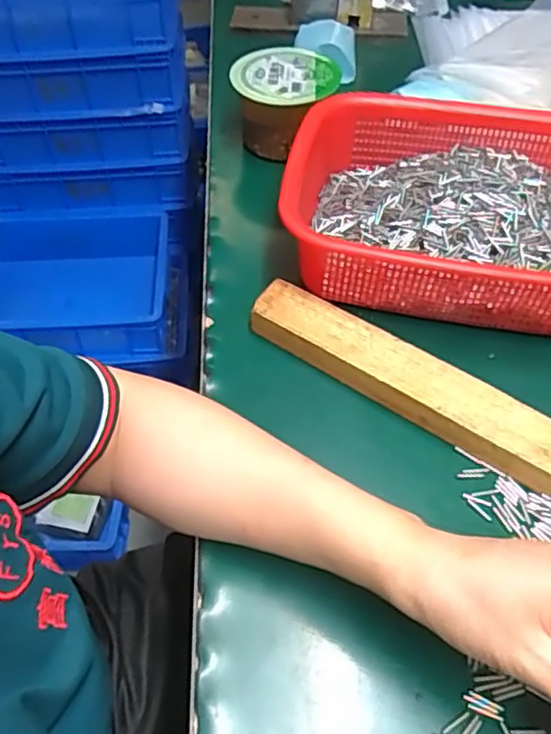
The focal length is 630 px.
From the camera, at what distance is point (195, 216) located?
1.300 m

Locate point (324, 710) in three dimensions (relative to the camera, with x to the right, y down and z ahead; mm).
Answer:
(24, 174, 315)

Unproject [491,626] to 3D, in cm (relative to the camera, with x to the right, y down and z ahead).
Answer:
(9.0, 10.8, 26.5)

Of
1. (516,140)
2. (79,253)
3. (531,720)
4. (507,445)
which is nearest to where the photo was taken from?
(531,720)

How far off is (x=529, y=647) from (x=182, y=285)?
45.35 inches

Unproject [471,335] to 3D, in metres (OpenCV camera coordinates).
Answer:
(0.145, -0.023, 0.479)

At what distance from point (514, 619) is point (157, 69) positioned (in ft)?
3.417

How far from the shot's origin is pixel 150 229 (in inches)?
50.61

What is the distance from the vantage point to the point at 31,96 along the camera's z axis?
3.535 feet

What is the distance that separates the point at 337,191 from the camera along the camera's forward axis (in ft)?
1.866

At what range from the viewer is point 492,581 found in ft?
0.880

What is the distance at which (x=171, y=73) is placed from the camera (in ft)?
3.523

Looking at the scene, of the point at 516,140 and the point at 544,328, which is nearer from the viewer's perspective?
the point at 544,328

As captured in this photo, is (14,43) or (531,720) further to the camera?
(14,43)

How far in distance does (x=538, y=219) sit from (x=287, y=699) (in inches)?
14.82

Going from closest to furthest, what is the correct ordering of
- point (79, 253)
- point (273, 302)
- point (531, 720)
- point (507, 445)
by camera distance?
point (531, 720) → point (507, 445) → point (273, 302) → point (79, 253)

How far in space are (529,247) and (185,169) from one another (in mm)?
886

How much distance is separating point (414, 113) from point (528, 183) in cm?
11.6

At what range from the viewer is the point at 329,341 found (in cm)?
44.3

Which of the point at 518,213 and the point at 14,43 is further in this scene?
the point at 14,43

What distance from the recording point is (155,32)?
101.9 centimetres

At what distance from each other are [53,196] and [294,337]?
94.9cm

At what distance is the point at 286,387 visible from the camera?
45.4 cm
